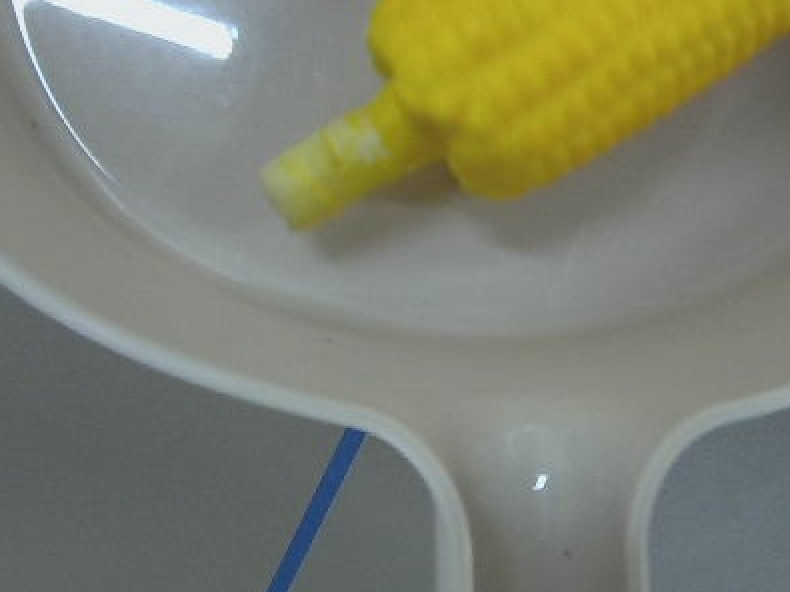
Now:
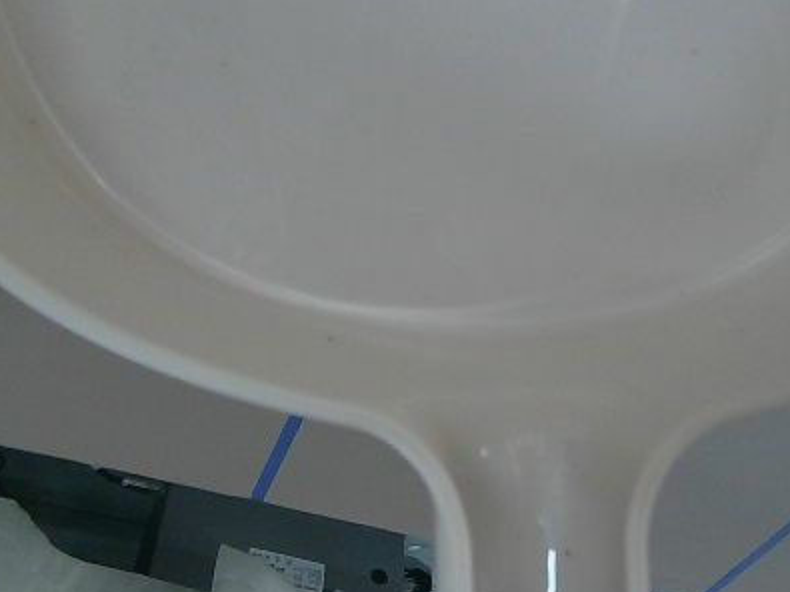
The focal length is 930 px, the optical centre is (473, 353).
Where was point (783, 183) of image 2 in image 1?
out of view
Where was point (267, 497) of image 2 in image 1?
out of view
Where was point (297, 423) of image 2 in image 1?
out of view
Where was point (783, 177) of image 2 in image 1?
out of view
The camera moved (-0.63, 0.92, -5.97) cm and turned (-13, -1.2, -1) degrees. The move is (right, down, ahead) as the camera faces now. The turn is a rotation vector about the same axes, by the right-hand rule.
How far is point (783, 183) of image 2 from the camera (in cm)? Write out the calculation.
Match in image 1: out of view, so can't triangulate
Depth ≈ 19.2 cm
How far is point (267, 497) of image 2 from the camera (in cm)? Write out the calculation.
Match in image 1: out of view, so can't triangulate
Depth ≈ 68.8 cm
